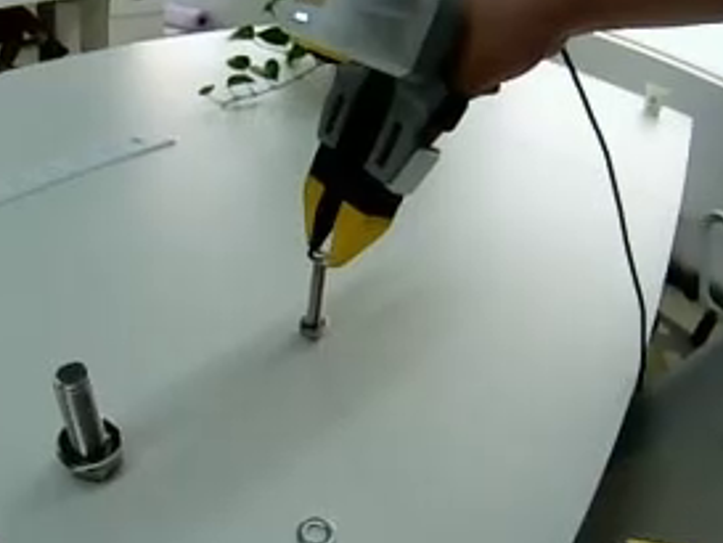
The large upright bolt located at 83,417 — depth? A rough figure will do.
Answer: Maybe 235 millimeters.
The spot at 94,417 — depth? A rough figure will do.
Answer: Maybe 241 millimeters.
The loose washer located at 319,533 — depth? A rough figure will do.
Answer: Maybe 254 millimeters.
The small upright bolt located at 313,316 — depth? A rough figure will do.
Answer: Maybe 375 millimeters.
